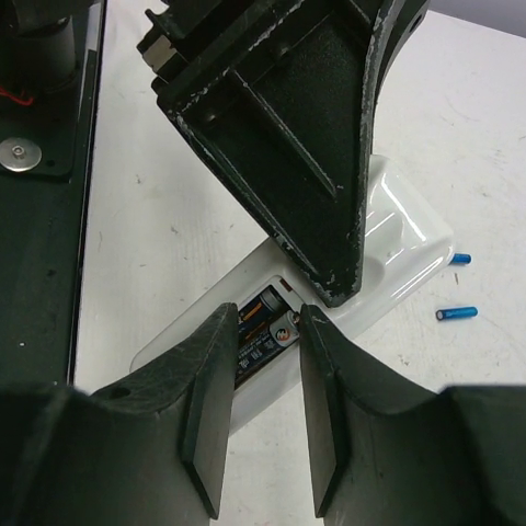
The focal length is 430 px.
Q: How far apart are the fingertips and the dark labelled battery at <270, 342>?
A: 10 millimeters
